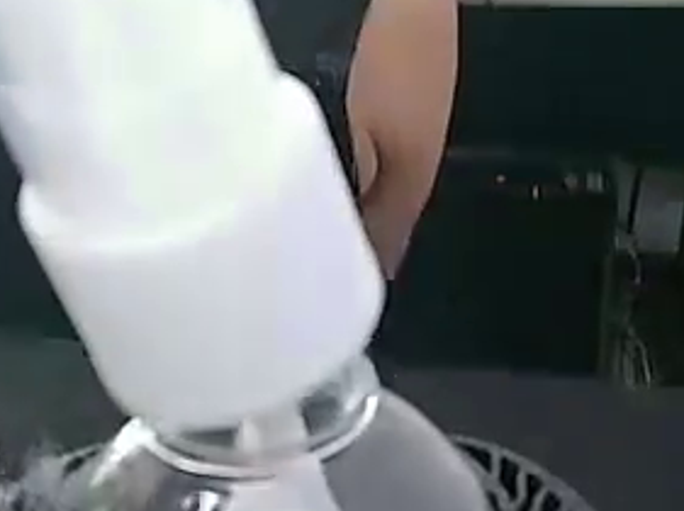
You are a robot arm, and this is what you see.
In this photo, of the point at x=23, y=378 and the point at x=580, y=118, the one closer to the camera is the point at x=23, y=378.
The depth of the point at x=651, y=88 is 1.92 metres.
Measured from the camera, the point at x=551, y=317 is 1.92 metres away.
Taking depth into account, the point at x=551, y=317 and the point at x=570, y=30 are 0.50 metres apart.
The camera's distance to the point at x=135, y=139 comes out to 0.08 metres.
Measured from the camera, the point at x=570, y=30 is 1.90 metres away.
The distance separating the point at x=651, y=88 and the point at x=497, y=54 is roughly 0.27 metres.
